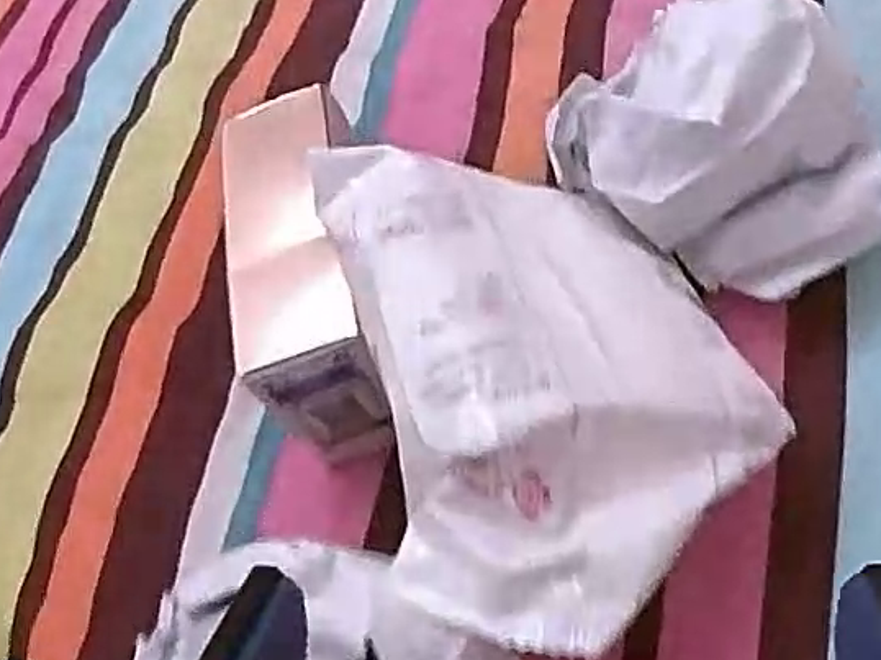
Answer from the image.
Would a ruler show the white plastic bag seen at (x=572, y=406) as wider than 6 inches? Return a boolean. Answer: False
Where along the depth axis is the white plastic bag seen at (x=572, y=406), counting from the camera? I need it in inches. Answer: 6.6
